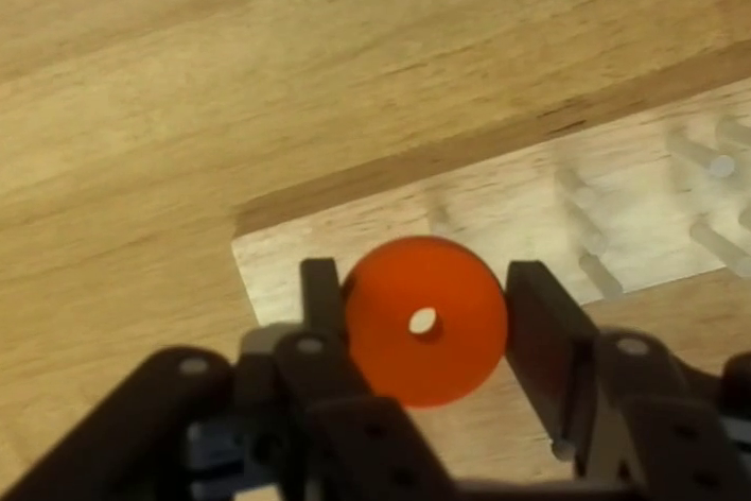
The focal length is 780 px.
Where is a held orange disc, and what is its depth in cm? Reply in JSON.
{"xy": [466, 326], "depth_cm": 16.2}
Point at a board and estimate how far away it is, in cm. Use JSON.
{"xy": [501, 203], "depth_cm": 24.4}
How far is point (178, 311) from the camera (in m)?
0.281
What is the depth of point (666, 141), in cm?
23.3
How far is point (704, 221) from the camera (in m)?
0.237
